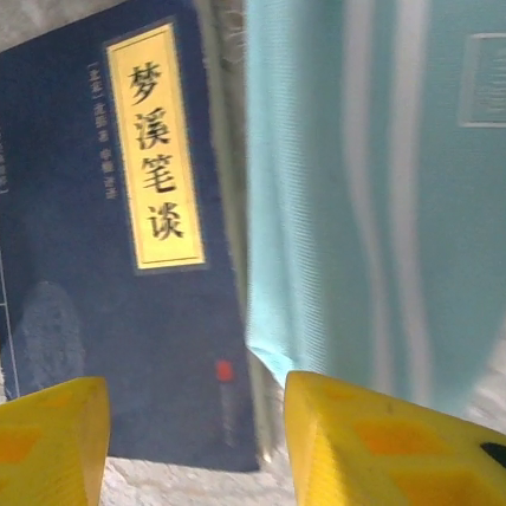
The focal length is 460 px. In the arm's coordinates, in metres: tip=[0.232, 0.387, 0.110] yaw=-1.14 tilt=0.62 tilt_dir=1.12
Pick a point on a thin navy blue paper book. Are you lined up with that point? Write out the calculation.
Thin navy blue paper book: at (110, 263)
Where the gripper would land if lowered vertically: (286, 323)
Offset right in the picture ≈ -0.075 m
Offset up in the picture ≈ 0.019 m
Picture right, in the arm's axes = (cos(yaw), sin(yaw)) = (cos(-1.14), sin(-1.14)) = (0.418, -0.909)
Picture up, in the arm's axes = (-sin(yaw), cos(yaw)) = (0.909, 0.418)
Move = offset right × picture right + offset up × picture up = -0.075 × (0.418, -0.909) + 0.019 × (0.909, 0.418) = (-0.014, 0.076) m
Target = tip + move = (0.232, 0.387) + (-0.014, 0.076) = (0.218, 0.463) m
Distance to move = √((-0.014)² + 0.076²) = 0.077 m
Lined up (within 0.02 m)? 0.077 ≥ 0.02, so no
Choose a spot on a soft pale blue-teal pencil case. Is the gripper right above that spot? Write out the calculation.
Soft pale blue-teal pencil case: at (407, 57)
Where the gripper would land if lowered vertically: (286, 323)
Offset right in the picture ≈ 0.040 m
Offset up in the picture ≈ 0.078 m
Picture right, in the arm's axes = (cos(yaw), sin(yaw)) = (cos(-1.14), sin(-1.14)) = (0.418, -0.909)
Picture up, in the arm's axes = (-sin(yaw), cos(yaw)) = (0.909, 0.418)
Move = offset right × picture right + offset up × picture up = 0.040 × (0.418, -0.909) + 0.078 × (0.909, 0.418) = (0.088, -0.004) m
Target = tip + move = (0.232, 0.387) + (0.088, -0.004) = (0.320, 0.383) m
Distance to move = √(0.088² + (-0.004)²) = 0.088 m
Lined up (within 0.02 m)? 0.088 ≥ 0.02, so no
